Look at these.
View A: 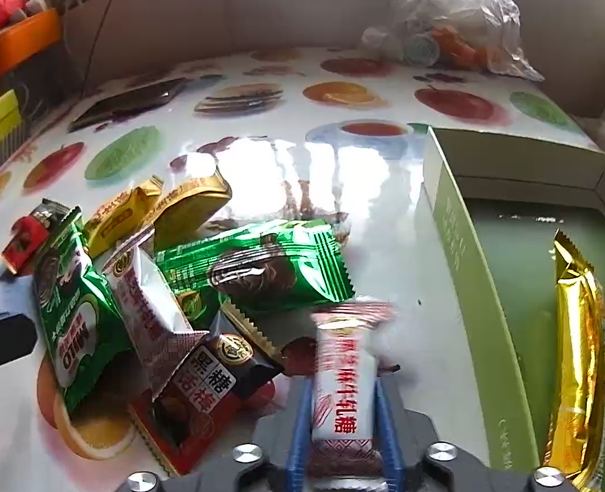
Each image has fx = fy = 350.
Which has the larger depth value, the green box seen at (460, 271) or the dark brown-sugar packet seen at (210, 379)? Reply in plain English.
That's the green box.
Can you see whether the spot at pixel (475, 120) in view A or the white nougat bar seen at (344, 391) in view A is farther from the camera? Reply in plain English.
The spot at pixel (475, 120) in view A is farther.
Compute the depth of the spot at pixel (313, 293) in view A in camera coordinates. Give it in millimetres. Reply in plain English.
Approximately 141 mm.
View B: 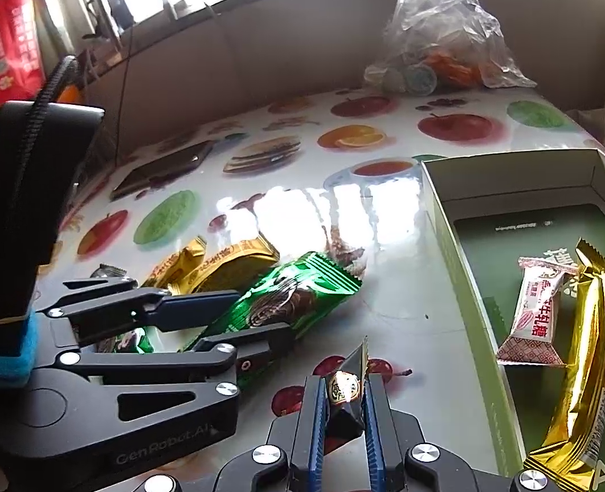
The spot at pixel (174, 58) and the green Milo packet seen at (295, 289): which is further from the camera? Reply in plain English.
the spot at pixel (174, 58)
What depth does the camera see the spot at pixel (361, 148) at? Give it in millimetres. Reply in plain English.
Roughly 344 mm.
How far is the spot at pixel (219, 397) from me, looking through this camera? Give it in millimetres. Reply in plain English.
The spot at pixel (219, 397) sits about 101 mm away.
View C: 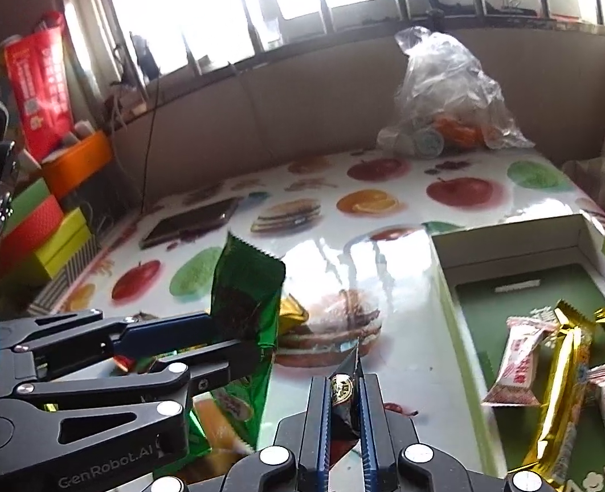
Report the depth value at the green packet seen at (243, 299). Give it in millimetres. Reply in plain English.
Its depth is about 158 mm.
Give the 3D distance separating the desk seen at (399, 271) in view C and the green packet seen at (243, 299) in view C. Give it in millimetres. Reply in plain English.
Approximately 176 mm.
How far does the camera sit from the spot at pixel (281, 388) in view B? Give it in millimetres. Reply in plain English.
I'd say 166 mm.
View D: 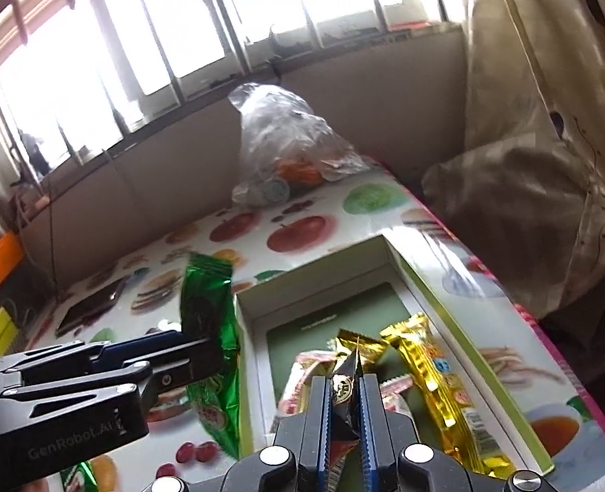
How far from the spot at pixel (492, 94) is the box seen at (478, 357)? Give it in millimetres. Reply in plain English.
About 594 mm apart.
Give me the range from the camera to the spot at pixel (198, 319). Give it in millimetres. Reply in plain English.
I'd estimate 172 mm.
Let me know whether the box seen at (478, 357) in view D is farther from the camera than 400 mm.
No.
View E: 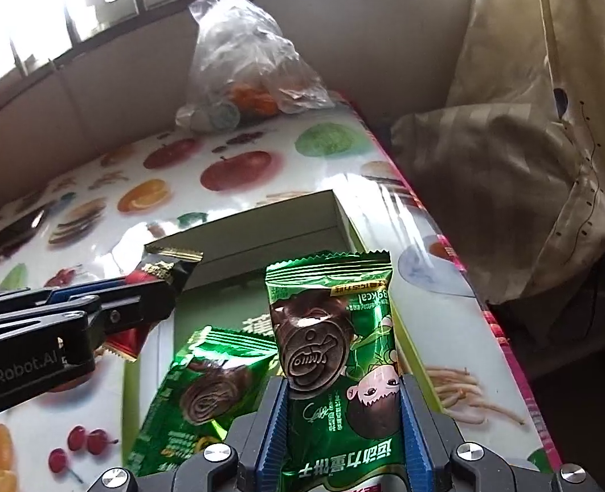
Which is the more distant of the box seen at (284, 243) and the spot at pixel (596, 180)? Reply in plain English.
I'd go with the spot at pixel (596, 180).
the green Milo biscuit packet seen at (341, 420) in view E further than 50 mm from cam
Yes.
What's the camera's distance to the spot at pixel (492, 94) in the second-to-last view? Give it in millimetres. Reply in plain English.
The spot at pixel (492, 94) in the second-to-last view sits about 560 mm away.
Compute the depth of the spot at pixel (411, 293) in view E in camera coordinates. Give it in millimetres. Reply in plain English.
210 mm, roughly.
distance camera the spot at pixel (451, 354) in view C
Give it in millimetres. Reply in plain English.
Roughly 208 mm.
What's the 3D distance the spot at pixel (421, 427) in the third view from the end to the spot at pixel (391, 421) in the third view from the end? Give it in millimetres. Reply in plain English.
Estimated: 112 mm.
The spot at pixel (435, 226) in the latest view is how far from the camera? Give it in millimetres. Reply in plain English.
The camera is 258 mm from the spot at pixel (435, 226) in the latest view.
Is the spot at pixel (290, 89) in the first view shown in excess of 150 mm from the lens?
Yes.
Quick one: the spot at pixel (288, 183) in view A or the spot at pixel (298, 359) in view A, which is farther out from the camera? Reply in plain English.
The spot at pixel (288, 183) in view A lies farther out.
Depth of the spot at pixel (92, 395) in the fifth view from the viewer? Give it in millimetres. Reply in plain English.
Looks like 196 mm.
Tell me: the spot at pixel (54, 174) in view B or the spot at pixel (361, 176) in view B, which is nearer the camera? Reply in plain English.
the spot at pixel (54, 174) in view B
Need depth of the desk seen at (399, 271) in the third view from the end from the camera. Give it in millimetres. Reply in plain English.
It's roughly 295 mm from the lens.
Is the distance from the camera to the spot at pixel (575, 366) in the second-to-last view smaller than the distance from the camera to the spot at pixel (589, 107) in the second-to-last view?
No.
